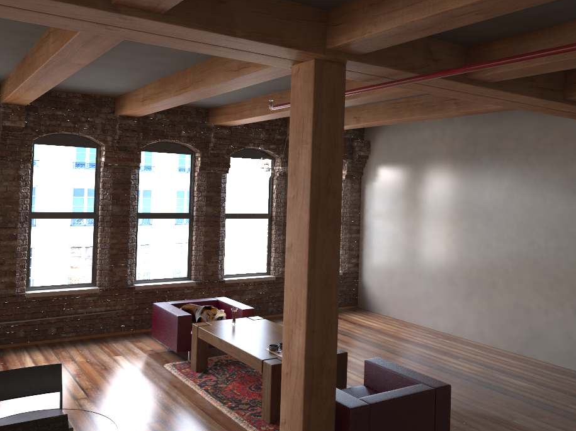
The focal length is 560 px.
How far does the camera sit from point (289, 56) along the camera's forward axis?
3.85m

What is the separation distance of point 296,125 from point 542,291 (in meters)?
5.07

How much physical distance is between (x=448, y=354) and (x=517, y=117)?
11.2 feet

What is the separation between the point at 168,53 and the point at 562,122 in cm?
515

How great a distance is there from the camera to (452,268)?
873 cm

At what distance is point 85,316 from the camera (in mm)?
7799

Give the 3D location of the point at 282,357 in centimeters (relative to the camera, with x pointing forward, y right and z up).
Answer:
(419, -4, -105)

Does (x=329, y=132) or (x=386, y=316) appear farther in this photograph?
(x=386, y=316)

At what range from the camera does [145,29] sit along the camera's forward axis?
3.28 m

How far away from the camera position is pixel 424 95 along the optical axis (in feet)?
22.6

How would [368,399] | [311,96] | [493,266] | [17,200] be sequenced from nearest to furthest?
[311,96], [368,399], [17,200], [493,266]

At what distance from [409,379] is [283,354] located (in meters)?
1.28

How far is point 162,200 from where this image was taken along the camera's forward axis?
8.52m

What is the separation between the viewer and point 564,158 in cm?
722

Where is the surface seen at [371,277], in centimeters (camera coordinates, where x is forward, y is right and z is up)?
(1027, 151, -113)

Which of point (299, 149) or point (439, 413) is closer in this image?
point (299, 149)

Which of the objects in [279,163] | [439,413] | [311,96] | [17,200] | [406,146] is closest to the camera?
[311,96]

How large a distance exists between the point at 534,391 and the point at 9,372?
5.40m

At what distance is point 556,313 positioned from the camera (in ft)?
24.1

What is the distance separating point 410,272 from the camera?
373 inches

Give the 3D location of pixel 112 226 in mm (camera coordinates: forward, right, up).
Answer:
(7928, -2491, -155)

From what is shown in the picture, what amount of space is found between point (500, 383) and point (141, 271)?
5.10 m
